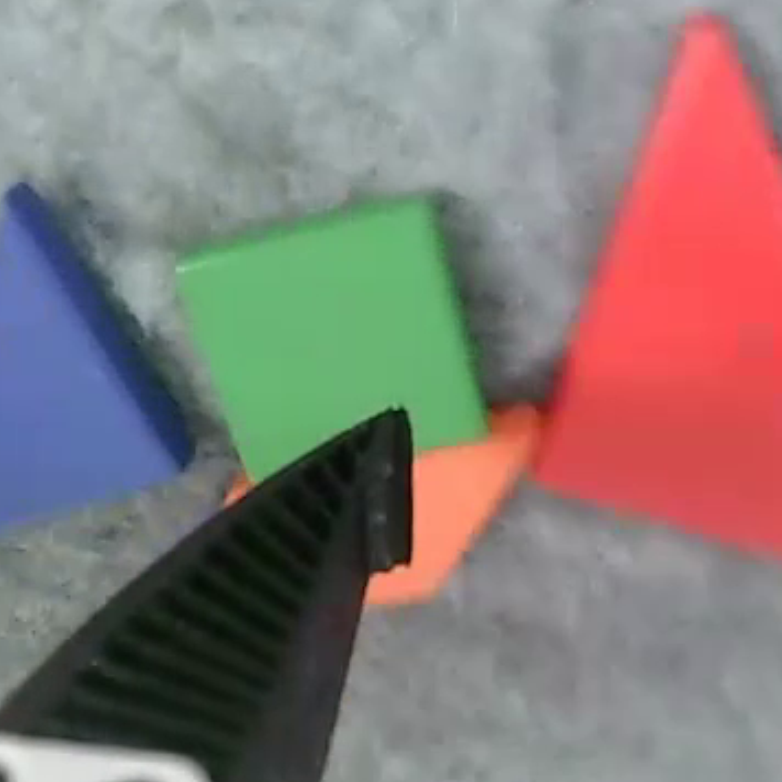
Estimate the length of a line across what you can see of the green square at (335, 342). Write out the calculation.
Real span ≈ 3.8 cm
Opposite edges: (209, 375), (462, 310)
Span in the image = √((462 - 209)² + (375 - 310)²) = 261 px
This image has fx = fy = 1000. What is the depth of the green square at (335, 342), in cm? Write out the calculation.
Distance from the camera = focal length · real span / span in the image = 1000 · 3.8 / 261 = 14.6 cm
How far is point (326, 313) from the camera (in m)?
0.14
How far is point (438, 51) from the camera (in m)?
0.13
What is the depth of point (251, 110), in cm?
13.6
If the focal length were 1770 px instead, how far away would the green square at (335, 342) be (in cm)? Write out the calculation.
Distance from the camera = focal length · real span / span in the image = 1770 · 3.8 / 261 = 25.8 cm
